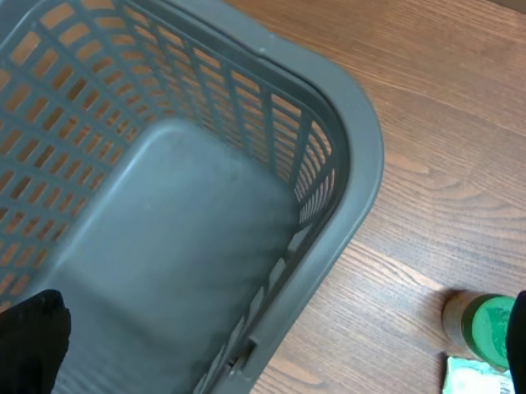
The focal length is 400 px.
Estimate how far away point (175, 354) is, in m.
0.450
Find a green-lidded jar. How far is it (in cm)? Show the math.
Position in the image: (476, 315)
Edge pixels: (474, 354), (480, 294)
Size in the image = sqrt((480 - 474)**2 + (354 - 294)**2) = 60 px
True size ~ 5.7 cm
Distance = focal length * true size / size in the image = 400 * 5.7 / 60 = 38.0 cm
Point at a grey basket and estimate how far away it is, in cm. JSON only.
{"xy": [130, 149], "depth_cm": 50.3}
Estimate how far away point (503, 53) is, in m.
0.524
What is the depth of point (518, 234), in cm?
47.0
